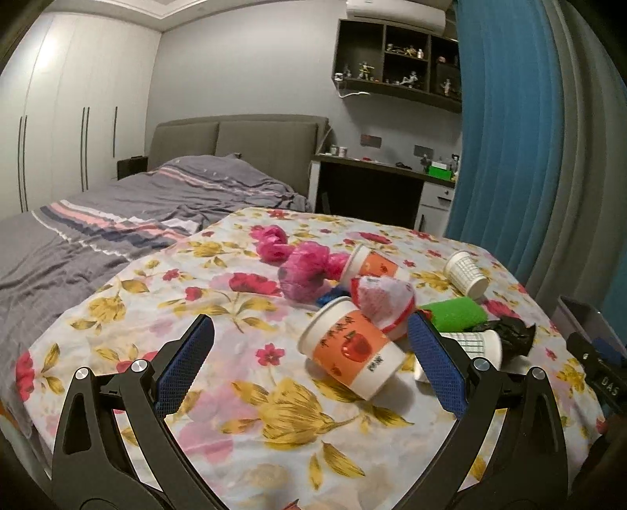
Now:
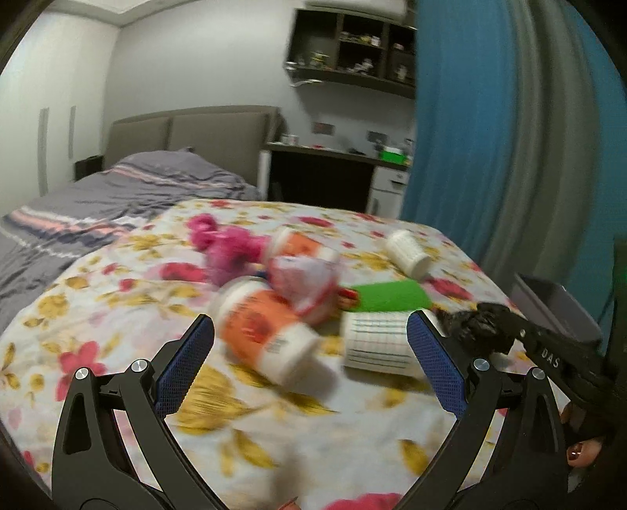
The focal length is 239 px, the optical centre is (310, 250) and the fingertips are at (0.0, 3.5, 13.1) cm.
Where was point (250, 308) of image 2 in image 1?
[348, 328]
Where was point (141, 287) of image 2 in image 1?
[210, 297]
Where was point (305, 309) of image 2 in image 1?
[387, 327]
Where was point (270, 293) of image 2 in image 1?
[360, 313]
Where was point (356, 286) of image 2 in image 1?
[427, 306]
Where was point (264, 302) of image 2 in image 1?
[359, 322]
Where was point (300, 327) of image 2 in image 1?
[391, 347]
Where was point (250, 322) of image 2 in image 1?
[347, 342]
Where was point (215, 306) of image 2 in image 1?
[302, 323]
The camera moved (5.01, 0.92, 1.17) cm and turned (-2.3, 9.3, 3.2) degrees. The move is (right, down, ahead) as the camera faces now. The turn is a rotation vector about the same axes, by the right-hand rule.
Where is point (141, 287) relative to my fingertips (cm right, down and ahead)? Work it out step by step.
Match in image 1: (210, 297)
Lens distortion: too large to triangulate
Depth: about 25.6 cm
Right of the camera: about -22.5 cm
Down from the camera: about 5.0 cm
From the fingertips = (right, down, depth) - fingertips = (-22.5, 5.0, 25.6) - (0.0, 3.5, 13.1) = (-22.5, 1.5, 12.5) cm
If I closed now, would that point be between the fingertips? no
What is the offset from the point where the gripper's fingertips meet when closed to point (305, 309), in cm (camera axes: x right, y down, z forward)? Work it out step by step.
Match in image 1: (387, 327)
Lens distortion: too large to triangulate
Depth: about 23.9 cm
Right of the camera = (x - centre x) * depth / focal length = (305 - 310) * 23.9 / 239 = -0.5 cm
Down from the camera = (y - centre y) * depth / focal length = (309 - 250) * 23.9 / 239 = 5.9 cm
From the fingertips = (right, down, depth) - fingertips = (-0.5, 5.9, 23.9) - (0.0, 3.5, 13.1) = (-0.5, 2.4, 10.8) cm
If I closed now, would that point be between the fingertips? no
